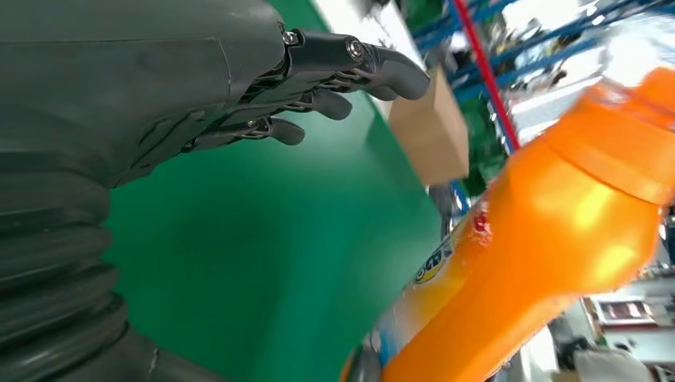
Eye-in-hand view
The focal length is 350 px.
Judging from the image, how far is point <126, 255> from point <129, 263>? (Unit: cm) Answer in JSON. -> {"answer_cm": 0.7}
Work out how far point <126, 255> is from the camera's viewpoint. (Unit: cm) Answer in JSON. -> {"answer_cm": 25.9}
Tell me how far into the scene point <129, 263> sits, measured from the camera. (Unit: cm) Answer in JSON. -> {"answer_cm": 25.9}
